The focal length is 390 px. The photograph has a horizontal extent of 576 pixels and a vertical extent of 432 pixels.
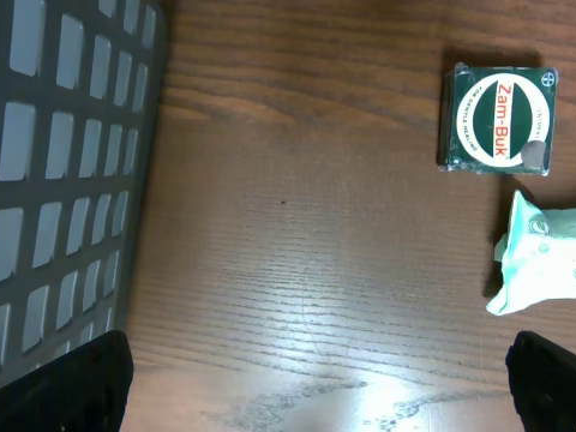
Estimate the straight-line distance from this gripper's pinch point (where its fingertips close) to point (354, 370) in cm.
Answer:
20.3

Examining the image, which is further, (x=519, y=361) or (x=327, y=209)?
(x=327, y=209)

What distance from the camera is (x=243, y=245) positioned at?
0.279 m

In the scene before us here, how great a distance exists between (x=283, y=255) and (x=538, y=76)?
19.5cm

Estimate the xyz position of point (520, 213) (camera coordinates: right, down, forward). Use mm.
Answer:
(138, -2, 221)

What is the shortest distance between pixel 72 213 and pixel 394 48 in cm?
21.1

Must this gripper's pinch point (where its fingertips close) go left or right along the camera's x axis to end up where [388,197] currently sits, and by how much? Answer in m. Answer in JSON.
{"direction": "right", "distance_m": 0.063}

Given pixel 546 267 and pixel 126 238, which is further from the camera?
pixel 126 238

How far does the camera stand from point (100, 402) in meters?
0.090

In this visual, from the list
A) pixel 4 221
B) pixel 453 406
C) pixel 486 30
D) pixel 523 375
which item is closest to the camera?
pixel 523 375

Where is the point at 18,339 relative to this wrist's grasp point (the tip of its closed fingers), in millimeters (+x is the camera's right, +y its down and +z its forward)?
(-112, 15, 65)

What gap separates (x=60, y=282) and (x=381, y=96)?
0.694 feet

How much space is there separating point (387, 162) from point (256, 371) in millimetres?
177

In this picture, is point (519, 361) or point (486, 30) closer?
point (519, 361)

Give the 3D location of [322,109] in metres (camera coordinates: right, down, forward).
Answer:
(0.023, -0.072, 0.262)

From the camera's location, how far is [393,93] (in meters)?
0.255

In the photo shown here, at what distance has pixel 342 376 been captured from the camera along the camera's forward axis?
0.279 metres

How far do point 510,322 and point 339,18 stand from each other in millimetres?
238

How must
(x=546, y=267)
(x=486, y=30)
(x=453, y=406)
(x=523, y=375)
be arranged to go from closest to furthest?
1. (x=523, y=375)
2. (x=546, y=267)
3. (x=486, y=30)
4. (x=453, y=406)

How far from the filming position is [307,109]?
26.3 cm

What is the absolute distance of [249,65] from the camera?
0.265 meters

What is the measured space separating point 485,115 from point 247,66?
0.156 m

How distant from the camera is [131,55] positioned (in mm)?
218

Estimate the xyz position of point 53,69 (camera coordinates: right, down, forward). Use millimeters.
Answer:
(-88, -56, 153)

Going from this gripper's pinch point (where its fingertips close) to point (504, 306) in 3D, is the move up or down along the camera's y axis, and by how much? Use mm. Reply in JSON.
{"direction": "down", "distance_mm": 24}

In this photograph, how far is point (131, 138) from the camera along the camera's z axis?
0.240 m

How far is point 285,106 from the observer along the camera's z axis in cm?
26.5
